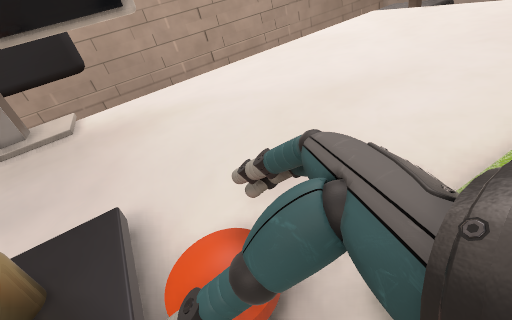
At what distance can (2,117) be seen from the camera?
0.503 m

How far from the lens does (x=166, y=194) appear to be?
27.9 cm

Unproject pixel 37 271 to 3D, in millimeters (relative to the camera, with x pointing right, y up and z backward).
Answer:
(-154, -78, -188)

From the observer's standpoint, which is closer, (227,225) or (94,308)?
(94,308)

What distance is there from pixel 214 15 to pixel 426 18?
81.85 inches

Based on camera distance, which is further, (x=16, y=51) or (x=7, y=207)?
(x=16, y=51)

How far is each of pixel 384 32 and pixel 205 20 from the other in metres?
2.059

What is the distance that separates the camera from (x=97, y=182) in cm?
33.7

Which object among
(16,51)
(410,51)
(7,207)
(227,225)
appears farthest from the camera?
(16,51)

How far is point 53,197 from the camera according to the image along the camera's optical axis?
331 millimetres

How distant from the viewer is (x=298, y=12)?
8.880 ft

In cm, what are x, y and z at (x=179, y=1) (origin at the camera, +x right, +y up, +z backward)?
(-62.1, 128.7, -217.0)

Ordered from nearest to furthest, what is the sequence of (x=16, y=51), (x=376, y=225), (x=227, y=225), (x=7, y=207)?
(x=376, y=225)
(x=227, y=225)
(x=7, y=207)
(x=16, y=51)

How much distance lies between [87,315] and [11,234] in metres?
0.214

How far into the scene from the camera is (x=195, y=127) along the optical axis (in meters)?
0.412

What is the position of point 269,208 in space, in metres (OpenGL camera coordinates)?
(0.004, -0.016, -0.087)

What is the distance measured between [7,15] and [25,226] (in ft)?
1.318

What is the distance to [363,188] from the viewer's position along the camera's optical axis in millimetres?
70

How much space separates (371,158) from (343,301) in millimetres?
107

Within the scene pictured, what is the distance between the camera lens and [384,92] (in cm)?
35.9

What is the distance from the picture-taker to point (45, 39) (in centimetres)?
93.1

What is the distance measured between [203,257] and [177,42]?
245.5 cm

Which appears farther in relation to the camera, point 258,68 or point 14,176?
point 258,68
